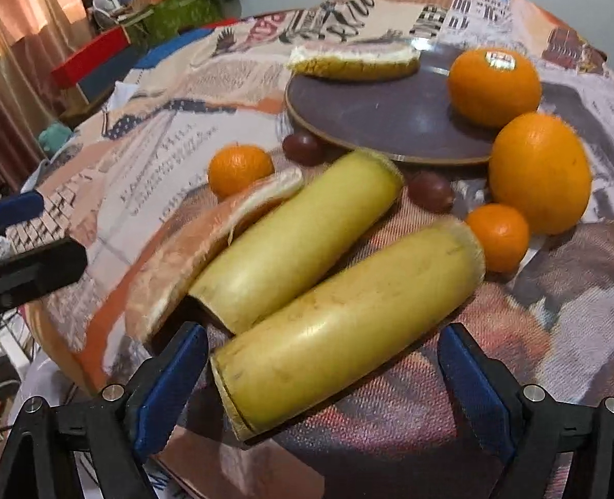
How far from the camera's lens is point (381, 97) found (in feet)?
0.732

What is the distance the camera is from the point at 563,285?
11.5cm

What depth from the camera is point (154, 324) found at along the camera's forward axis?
108mm

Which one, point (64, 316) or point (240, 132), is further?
point (240, 132)

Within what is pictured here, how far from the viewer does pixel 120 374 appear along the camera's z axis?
129 millimetres

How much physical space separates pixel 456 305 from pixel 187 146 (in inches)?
7.92

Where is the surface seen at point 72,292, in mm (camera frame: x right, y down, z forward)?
(-150, 28, 162)

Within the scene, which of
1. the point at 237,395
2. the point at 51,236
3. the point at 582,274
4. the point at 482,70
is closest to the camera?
the point at 237,395

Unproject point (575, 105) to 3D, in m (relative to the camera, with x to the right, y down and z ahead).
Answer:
(0.244, -0.132, 0.190)

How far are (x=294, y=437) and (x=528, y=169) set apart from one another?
0.484 feet

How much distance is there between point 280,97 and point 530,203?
0.665ft

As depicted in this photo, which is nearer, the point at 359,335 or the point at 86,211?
the point at 359,335

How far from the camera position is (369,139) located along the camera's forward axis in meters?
0.187

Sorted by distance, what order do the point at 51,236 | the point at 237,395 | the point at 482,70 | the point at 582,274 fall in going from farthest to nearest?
the point at 51,236 > the point at 482,70 > the point at 582,274 > the point at 237,395

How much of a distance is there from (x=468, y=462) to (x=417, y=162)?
143 millimetres

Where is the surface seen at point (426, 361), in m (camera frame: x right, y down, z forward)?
(0.045, 0.042, 0.109)

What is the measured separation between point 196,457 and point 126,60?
1.188 meters

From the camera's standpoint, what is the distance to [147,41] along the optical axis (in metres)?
1.183

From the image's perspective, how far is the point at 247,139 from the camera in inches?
8.30

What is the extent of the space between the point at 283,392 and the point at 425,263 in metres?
0.063

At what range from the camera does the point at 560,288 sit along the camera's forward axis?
115mm

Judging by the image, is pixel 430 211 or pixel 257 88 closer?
pixel 430 211

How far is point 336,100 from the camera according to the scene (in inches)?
8.81
